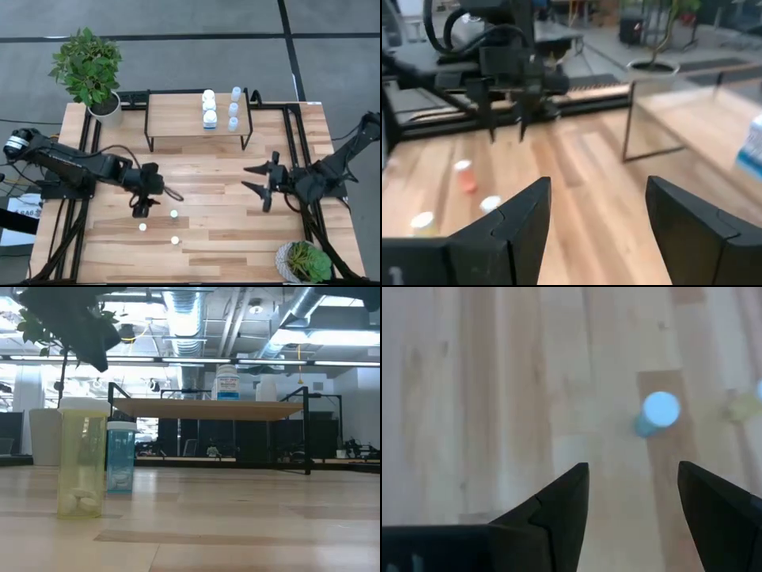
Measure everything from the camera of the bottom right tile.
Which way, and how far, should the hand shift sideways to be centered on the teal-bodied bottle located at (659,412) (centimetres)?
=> right by 2.6 cm
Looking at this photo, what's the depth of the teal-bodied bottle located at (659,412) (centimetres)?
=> approx. 19.2 cm
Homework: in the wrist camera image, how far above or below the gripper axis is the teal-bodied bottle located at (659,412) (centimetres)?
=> up by 0.1 cm
